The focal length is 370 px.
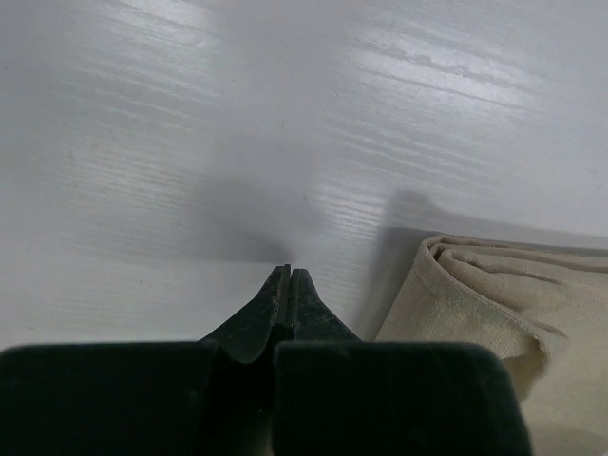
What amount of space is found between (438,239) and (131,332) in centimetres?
14.3

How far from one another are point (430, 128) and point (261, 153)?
6.3cm

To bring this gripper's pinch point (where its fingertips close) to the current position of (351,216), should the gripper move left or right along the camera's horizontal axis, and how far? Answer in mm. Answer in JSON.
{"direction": "right", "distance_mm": 24}

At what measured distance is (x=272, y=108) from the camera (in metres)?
0.13

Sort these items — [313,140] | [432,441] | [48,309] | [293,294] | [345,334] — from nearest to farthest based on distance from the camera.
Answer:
[432,441], [345,334], [293,294], [313,140], [48,309]

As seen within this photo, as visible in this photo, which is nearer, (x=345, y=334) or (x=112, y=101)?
(x=345, y=334)

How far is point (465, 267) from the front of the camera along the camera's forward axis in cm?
15.4

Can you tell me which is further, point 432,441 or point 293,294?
point 293,294

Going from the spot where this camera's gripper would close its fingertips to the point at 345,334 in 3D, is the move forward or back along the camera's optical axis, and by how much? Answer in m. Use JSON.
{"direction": "back", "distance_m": 0.068}

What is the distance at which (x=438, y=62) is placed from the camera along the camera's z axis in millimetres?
127

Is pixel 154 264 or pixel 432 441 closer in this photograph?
pixel 432 441

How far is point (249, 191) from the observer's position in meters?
0.14

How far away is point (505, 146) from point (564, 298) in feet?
0.28

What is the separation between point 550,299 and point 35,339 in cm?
23.7

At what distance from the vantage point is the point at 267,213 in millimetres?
147

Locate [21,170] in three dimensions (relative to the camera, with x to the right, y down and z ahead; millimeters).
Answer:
(-101, -22, 130)

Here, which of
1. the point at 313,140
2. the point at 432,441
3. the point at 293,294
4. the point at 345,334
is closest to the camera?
the point at 432,441

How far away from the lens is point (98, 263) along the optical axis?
15.0 cm

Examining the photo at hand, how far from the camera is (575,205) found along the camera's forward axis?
0.16m

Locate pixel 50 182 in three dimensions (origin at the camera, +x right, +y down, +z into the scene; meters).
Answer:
(-0.092, -0.018, 0.133)

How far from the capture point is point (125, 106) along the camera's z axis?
123 millimetres

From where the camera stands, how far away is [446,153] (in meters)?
0.14

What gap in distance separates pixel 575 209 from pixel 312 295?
0.13m

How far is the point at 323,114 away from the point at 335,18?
3.0 centimetres

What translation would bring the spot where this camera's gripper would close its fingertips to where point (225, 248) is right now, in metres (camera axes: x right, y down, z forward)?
(-0.027, -0.010, 0.003)

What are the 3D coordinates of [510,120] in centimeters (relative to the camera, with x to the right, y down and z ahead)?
(7.7, -4.3, 13.9)

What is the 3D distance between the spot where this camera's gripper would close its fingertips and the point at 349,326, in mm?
50
